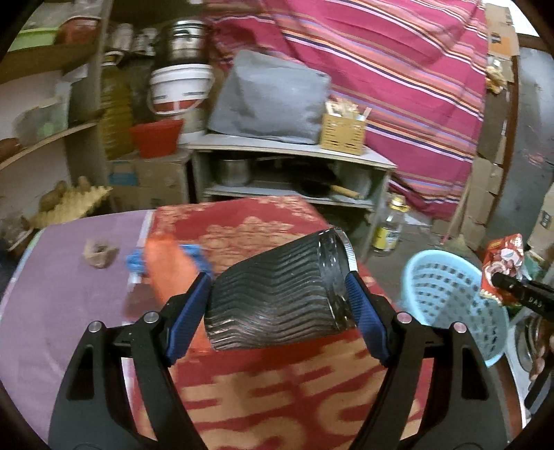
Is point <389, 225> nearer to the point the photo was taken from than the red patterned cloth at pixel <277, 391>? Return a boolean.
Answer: false
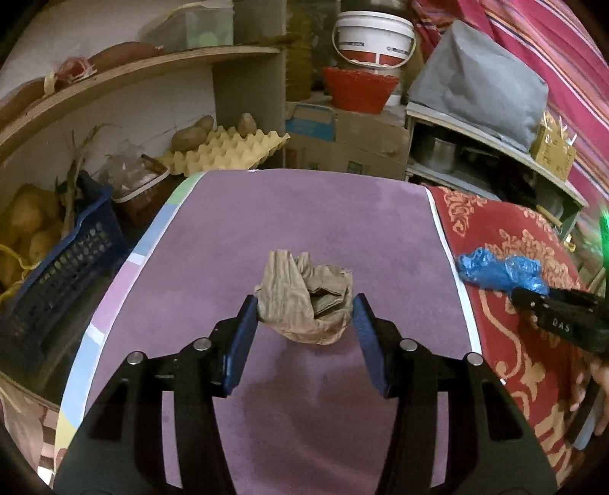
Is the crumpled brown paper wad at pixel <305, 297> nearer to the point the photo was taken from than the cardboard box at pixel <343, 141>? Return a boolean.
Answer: true
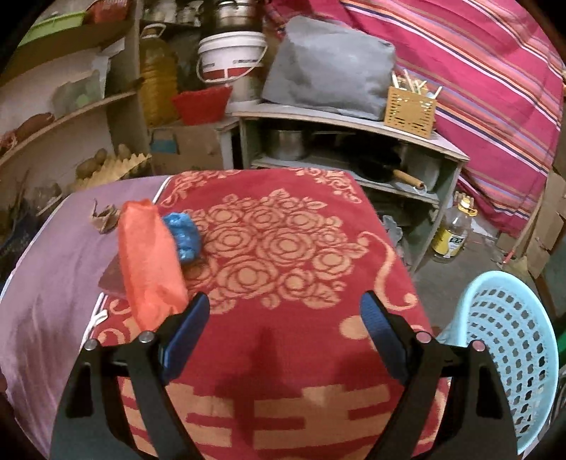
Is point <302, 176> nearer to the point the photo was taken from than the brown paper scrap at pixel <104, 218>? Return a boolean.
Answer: false
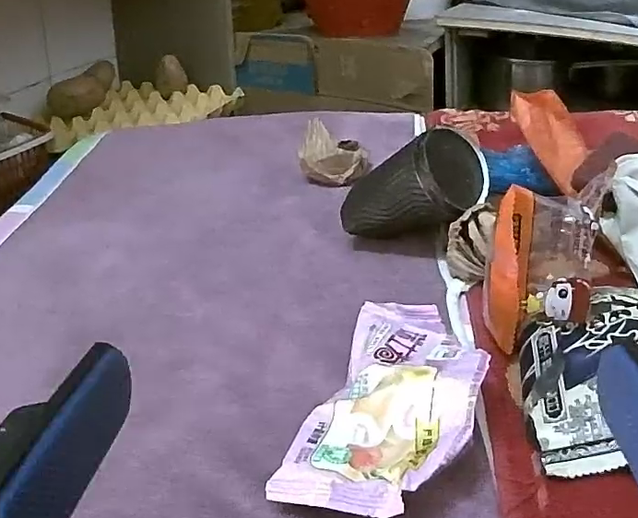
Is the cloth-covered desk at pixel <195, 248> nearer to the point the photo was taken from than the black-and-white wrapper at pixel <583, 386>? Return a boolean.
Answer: false
